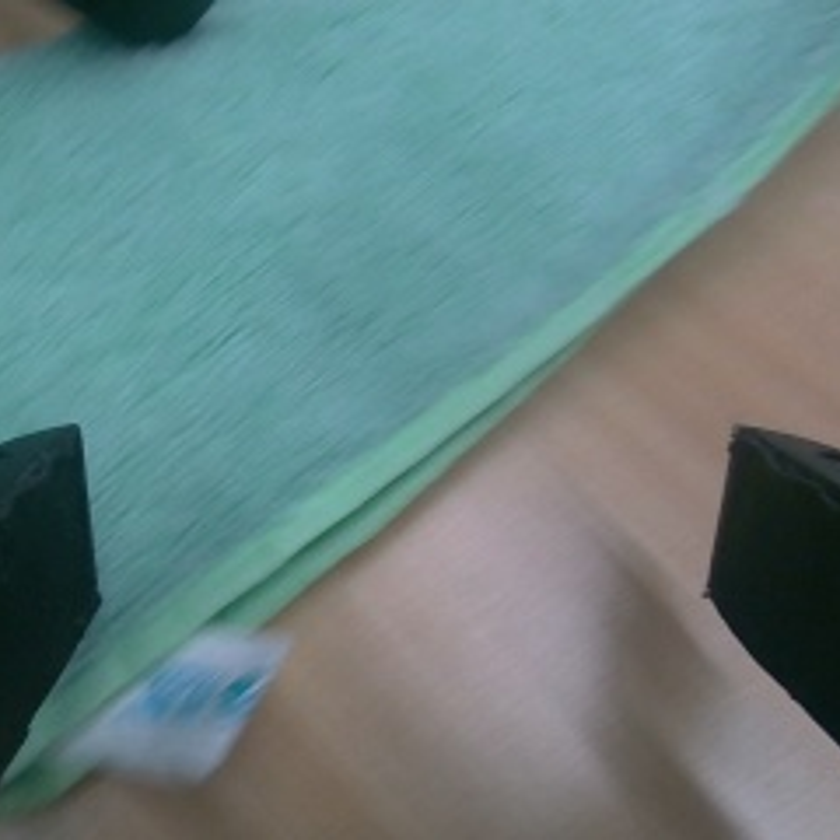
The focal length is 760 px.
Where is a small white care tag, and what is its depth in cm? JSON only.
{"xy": [162, 736], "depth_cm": 10.6}
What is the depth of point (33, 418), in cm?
12.1
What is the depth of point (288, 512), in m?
0.118
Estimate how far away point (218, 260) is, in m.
0.138
